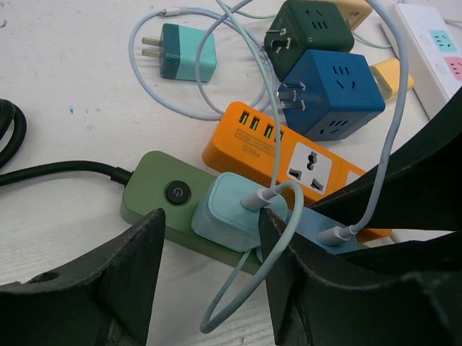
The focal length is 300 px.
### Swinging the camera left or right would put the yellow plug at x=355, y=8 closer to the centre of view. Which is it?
right

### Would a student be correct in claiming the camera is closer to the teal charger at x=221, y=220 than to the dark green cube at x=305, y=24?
yes

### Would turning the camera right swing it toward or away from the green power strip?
away from

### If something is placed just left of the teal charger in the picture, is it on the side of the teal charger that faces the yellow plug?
no

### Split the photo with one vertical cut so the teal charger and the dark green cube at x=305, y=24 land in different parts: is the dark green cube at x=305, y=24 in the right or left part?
right

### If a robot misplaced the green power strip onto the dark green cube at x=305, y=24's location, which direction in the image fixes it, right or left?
left

